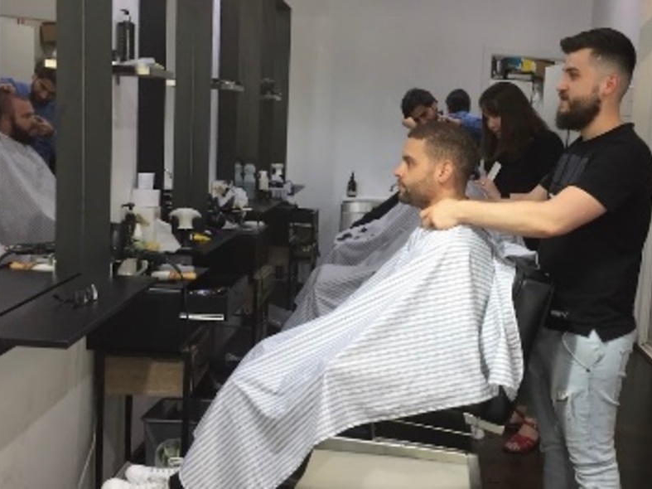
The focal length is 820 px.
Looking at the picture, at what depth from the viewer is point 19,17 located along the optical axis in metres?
1.97

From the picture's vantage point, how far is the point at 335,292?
343 centimetres

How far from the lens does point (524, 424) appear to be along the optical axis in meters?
3.46

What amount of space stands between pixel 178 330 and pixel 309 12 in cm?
465

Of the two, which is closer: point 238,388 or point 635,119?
point 238,388

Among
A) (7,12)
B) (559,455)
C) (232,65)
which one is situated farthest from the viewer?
(232,65)

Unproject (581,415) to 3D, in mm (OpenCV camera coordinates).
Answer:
(634, 424, 2030)

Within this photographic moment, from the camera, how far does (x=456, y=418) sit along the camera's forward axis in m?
2.22

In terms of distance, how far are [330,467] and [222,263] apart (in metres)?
1.69

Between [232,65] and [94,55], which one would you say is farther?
[232,65]

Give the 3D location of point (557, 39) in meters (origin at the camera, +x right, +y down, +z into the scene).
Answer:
(1.88, -1.67, 6.68)

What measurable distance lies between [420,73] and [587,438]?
5.01 metres

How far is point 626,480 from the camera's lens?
3.05 m

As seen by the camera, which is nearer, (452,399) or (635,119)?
(452,399)

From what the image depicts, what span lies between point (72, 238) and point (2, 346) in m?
0.73

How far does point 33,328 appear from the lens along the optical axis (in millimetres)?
1719

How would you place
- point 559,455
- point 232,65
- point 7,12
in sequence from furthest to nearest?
point 232,65 > point 559,455 > point 7,12

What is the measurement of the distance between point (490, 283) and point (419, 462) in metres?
0.47

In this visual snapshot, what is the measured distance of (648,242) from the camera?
5.04m

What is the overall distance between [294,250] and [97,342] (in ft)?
9.30

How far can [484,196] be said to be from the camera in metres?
3.19

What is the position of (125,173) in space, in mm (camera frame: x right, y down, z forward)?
(-723, -255, 2946)

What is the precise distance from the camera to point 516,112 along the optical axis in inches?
134
